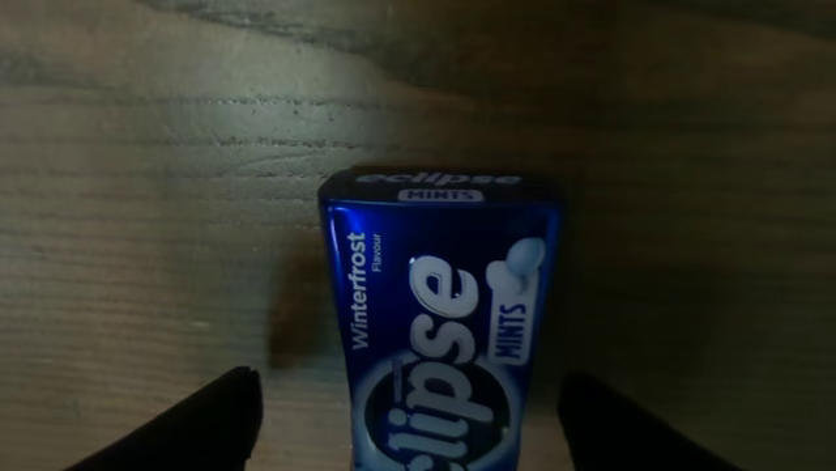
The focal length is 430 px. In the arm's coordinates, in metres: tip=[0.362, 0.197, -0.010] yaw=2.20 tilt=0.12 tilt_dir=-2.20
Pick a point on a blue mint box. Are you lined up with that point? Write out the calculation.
Blue mint box: at (443, 342)
Spot straight below the gripper: (417, 371)
Error right in the picture: about 0.005 m
Error up in the picture: about 0.021 m
Picture right, in the arm's axes = (cos(yaw), sin(yaw)) = (cos(2.20), sin(2.20)) = (-0.589, 0.808)
Picture up, in the arm's axes = (-sin(yaw), cos(yaw)) = (-0.808, -0.589)
Move = error right * picture right + error up * picture up = 0.005 * (-0.589, 0.808) + 0.021 * (-0.808, -0.589) = (-0.020, -0.008) m
Goal = tip + move = (0.362, 0.197) + (-0.020, -0.008) = (0.342, 0.189) m
Distance to move = sqrt((-0.020)^2 + (-0.008)^2) = 0.022 m
Lined up (within 0.02 m)? 0.022 >= 0.02, so no
